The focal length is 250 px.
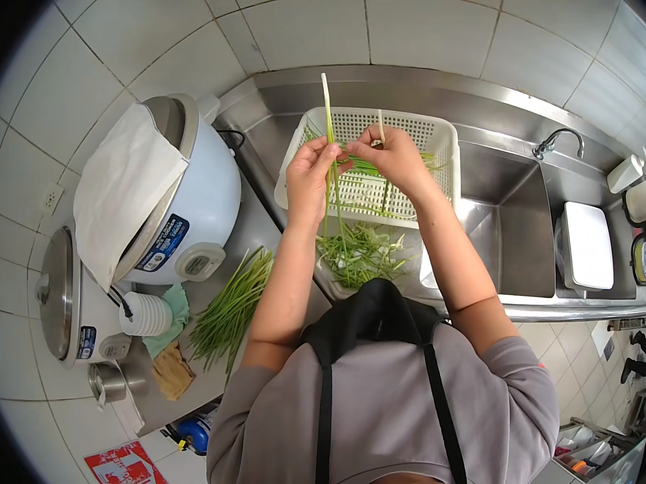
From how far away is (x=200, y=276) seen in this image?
0.515 meters

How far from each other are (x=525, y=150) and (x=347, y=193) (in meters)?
0.598

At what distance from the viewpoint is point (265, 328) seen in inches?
13.51

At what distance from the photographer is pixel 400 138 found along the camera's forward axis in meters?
0.268

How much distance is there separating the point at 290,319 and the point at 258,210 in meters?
0.439

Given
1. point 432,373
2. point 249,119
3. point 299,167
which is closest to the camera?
point 432,373

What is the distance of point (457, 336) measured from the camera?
0.782 ft

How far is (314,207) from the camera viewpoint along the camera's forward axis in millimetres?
317

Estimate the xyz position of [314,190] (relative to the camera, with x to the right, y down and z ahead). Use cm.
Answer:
(-1.1, -6.4, 30.6)

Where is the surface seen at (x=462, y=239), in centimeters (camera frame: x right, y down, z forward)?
(18.7, -0.4, 29.6)

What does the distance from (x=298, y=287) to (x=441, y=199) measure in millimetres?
224

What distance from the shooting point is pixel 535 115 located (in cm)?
49.9

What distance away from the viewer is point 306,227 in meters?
0.323

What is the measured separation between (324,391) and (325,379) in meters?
0.016

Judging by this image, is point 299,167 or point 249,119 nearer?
point 299,167

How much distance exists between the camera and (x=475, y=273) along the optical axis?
0.301m

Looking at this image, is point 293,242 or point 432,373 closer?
point 432,373

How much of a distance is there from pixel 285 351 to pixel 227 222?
1.098ft

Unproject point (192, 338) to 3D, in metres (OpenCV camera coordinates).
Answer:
(-0.339, 0.241, 0.537)

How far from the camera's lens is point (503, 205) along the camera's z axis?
81.5 centimetres

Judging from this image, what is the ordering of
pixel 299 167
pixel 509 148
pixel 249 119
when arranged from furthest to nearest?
pixel 249 119 → pixel 509 148 → pixel 299 167

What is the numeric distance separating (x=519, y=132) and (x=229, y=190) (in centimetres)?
88.6
